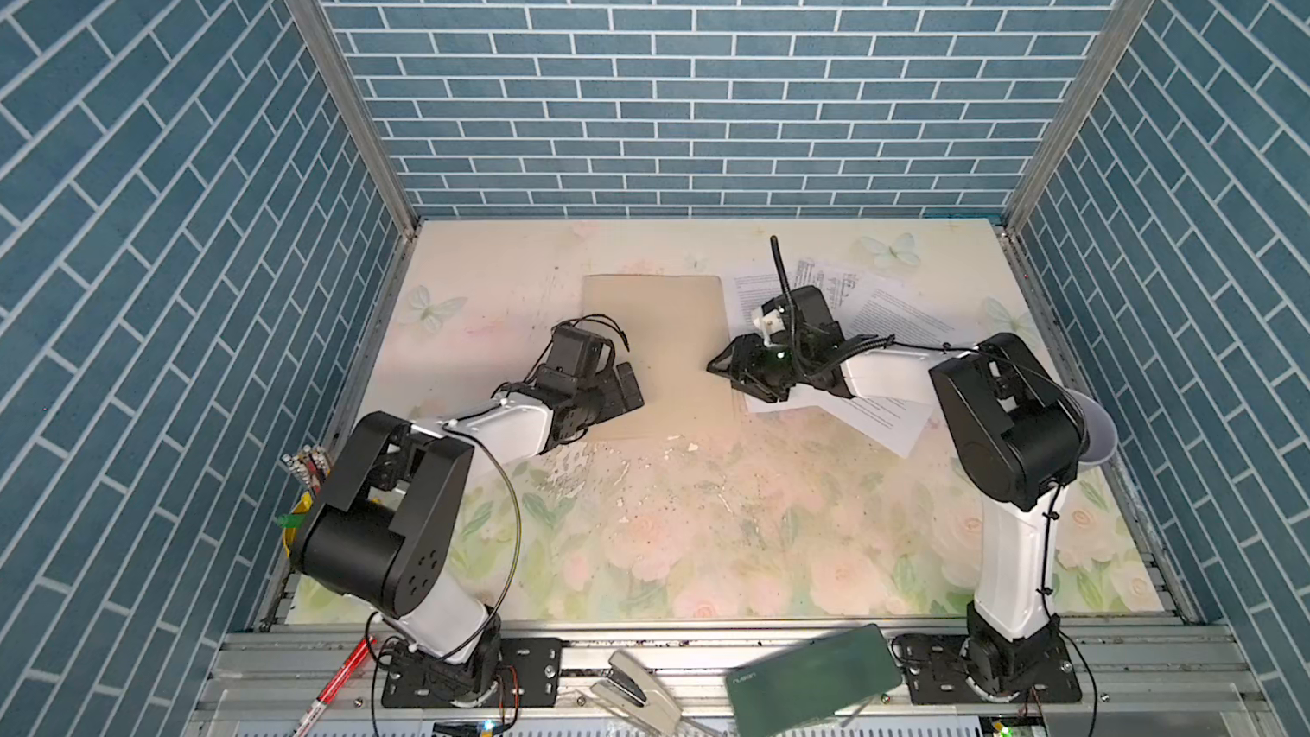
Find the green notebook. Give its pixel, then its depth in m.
(790, 689), 0.738 m
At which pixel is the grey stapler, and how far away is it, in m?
(629, 687), 0.724 m
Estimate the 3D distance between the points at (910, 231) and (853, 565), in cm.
65.4
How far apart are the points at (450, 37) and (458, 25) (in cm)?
2.8
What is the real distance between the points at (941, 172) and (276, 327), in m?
1.125
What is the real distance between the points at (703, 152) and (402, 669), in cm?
88.3
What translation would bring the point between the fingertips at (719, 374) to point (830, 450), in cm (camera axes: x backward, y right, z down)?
4.7, 16.3, 10.5
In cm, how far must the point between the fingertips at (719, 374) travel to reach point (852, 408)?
21.1
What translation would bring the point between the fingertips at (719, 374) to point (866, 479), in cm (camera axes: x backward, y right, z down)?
7.8, 20.6, 13.9
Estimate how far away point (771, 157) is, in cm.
117.3
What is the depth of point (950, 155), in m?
1.167
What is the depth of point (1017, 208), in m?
1.240
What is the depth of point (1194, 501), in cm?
83.9
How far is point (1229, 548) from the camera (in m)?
0.784
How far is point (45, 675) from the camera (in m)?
0.556
